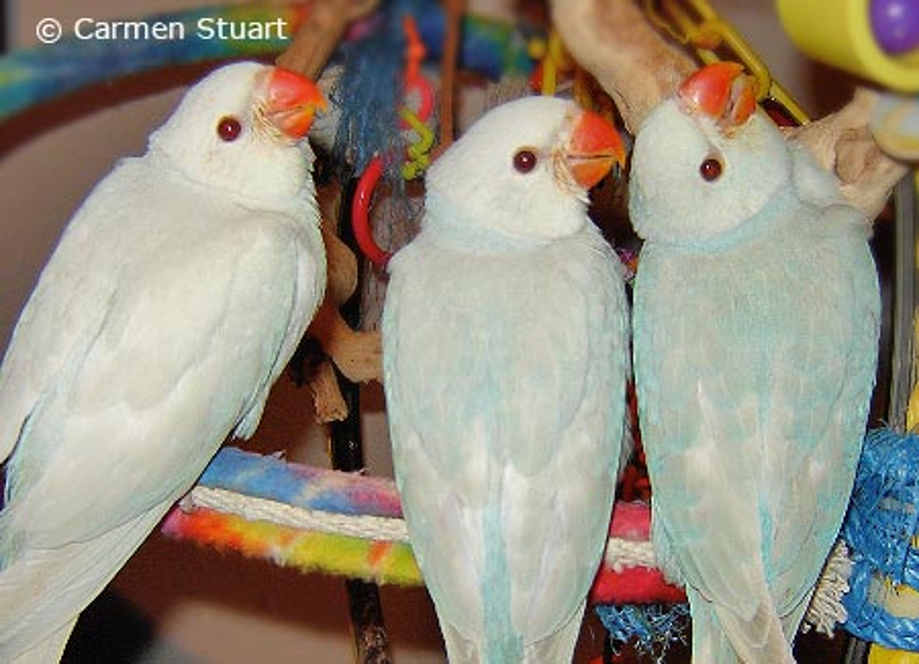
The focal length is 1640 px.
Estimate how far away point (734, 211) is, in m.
0.46
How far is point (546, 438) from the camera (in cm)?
43.1
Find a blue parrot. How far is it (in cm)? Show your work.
Pixel: (748, 358)
Opposite edges: (732, 64), (760, 660)
Apparent size = sqrt((760 - 732)^2 + (660 - 64)^2) = 597 px
Physical size: about 16.0 cm
Distance from the camera = focal length * physical size / apparent size = 1640 * 16.0 / 597 = 44.0 cm
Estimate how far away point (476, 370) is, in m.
0.44
